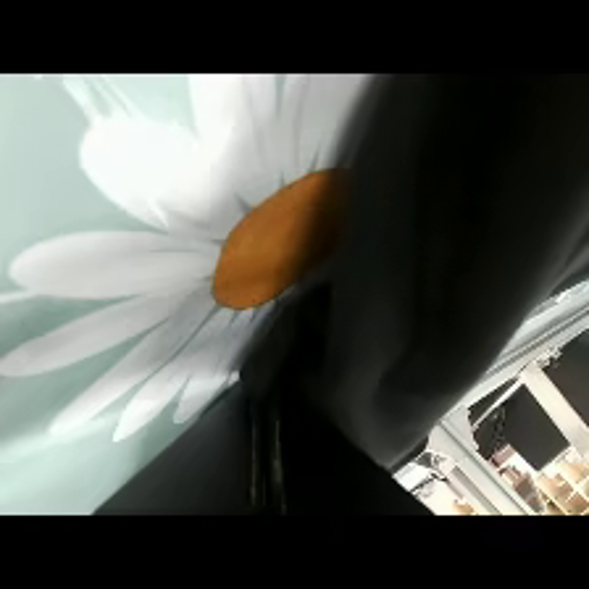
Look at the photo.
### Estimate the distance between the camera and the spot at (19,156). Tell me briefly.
Estimated at 3.1 inches.

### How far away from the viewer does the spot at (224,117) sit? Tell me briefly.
Looks like 3.8 inches.

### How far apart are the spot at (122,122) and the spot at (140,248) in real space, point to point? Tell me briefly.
My estimate is 1.0 inches.

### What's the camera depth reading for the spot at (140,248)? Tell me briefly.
Maybe 4.2 inches.

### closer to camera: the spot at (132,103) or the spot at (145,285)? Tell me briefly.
The spot at (132,103), it seems.

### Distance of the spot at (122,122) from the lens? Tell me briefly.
Looks like 3.3 inches.

